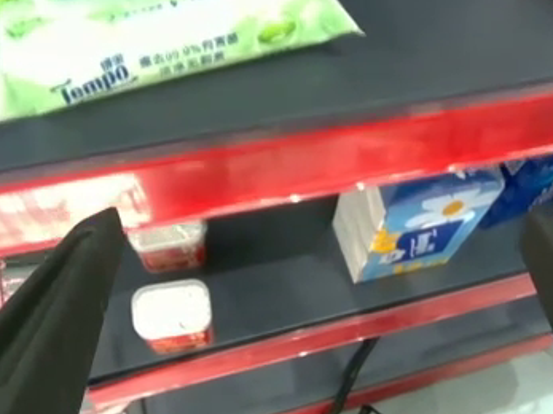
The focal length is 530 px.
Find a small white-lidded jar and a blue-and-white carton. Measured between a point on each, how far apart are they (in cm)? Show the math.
Small white-lidded jar: pixel (169, 311), depth ~ 58.8 cm
Blue-and-white carton: pixel (416, 230), depth ~ 58.8 cm
Difference in the image plane ~ 28.9 cm
Depth difference = 58.8 - 58.8 = 0.0 cm
Total distance = sqrt(difference in the image plane**2 + depth difference**2) = sqrt(28.9**2 + 0.0**2) = 28.9 cm
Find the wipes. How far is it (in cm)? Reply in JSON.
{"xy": [160, 29], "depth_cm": 25.8}
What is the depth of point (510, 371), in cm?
121.4
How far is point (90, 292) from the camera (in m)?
0.11
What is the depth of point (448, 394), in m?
1.18
